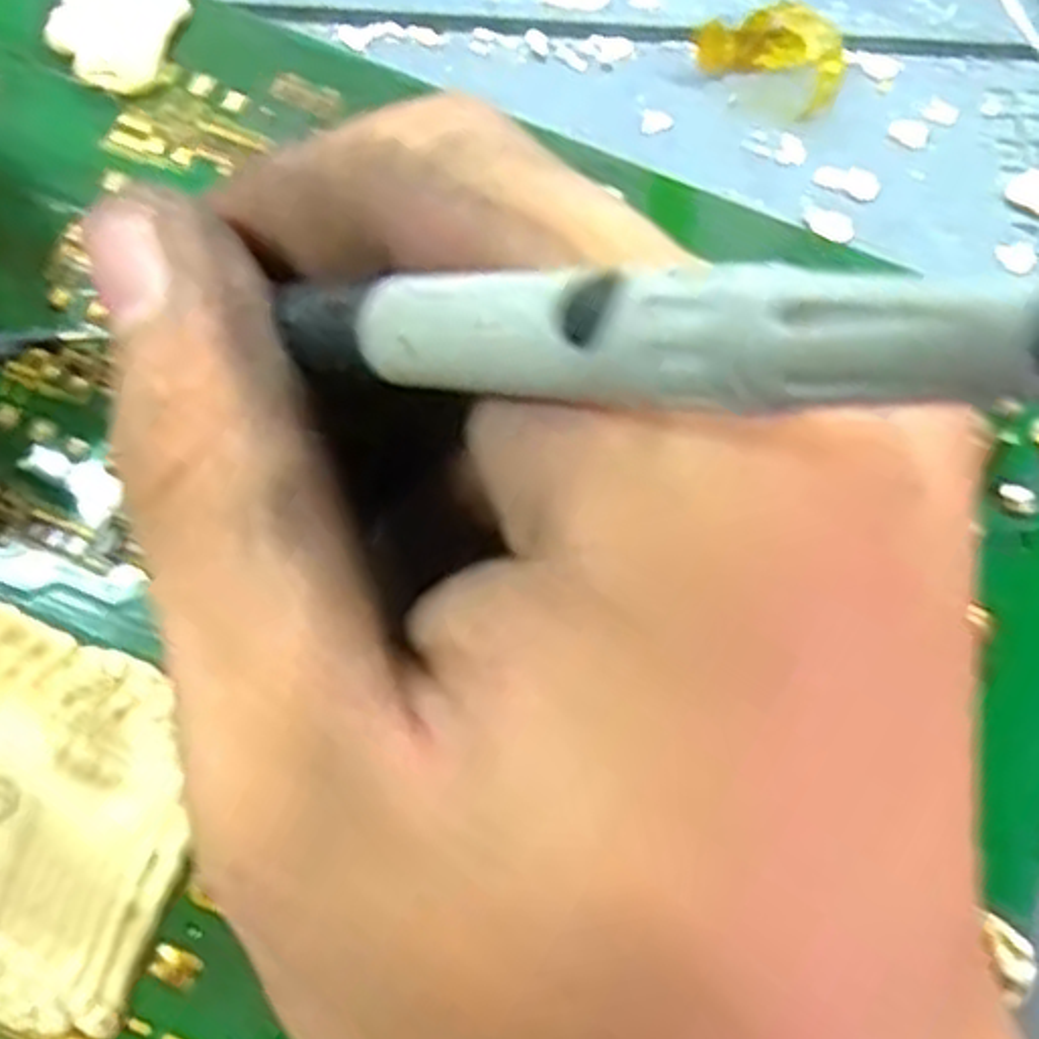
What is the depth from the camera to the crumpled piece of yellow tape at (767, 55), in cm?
28.1
